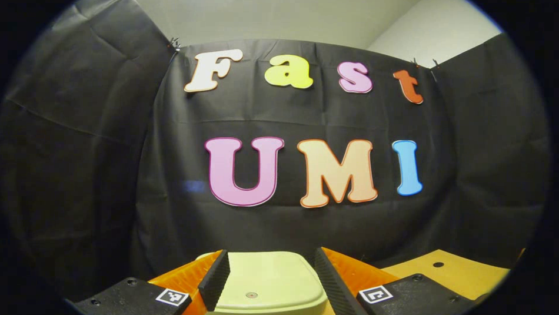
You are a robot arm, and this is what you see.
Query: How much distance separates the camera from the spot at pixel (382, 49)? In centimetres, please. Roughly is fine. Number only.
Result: 133
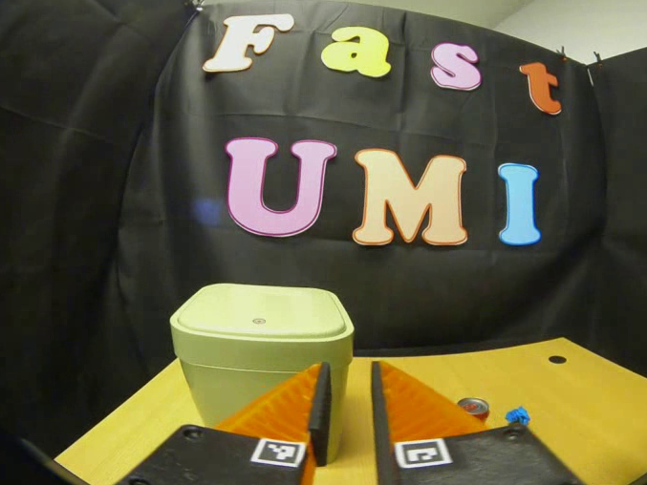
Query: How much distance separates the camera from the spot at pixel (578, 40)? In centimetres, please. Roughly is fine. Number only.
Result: 60
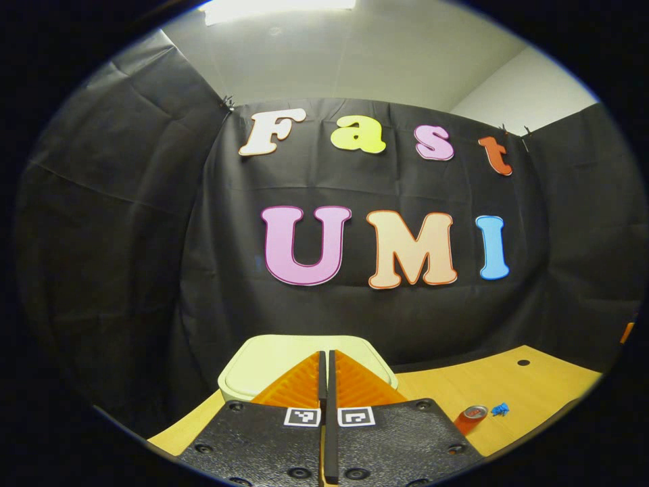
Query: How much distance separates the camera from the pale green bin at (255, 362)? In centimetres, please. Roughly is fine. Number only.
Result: 24
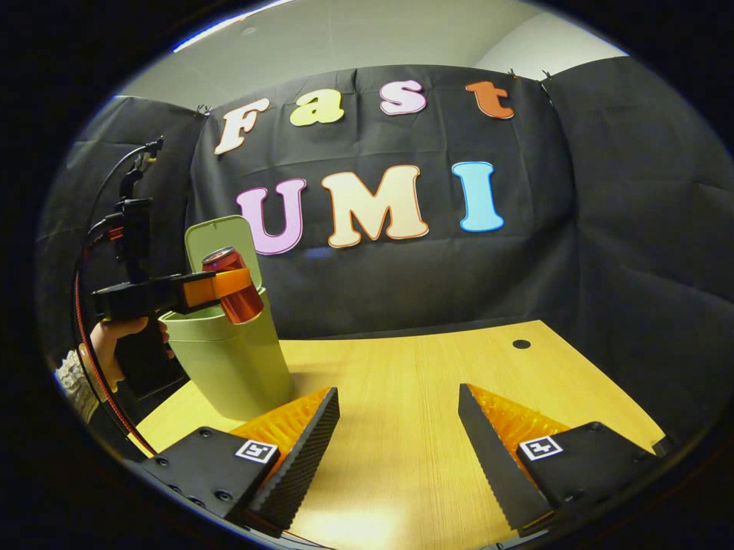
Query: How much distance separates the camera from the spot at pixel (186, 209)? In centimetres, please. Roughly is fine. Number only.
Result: 87
